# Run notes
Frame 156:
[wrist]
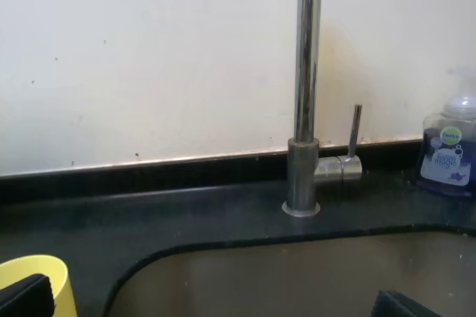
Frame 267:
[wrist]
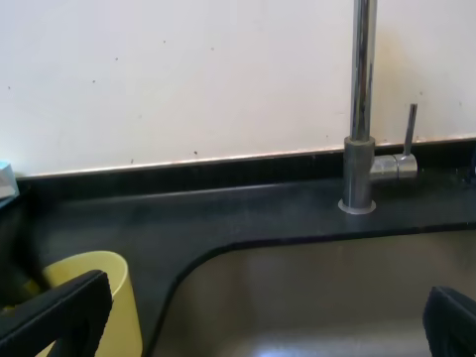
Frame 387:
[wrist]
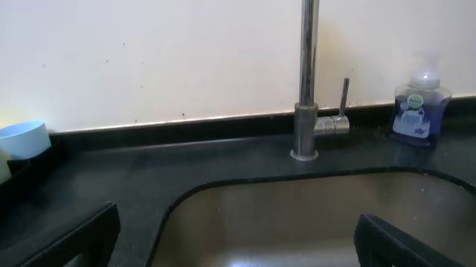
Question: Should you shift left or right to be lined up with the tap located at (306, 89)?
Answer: right

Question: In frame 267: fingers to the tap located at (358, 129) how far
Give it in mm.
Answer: approx. 319 millimetres

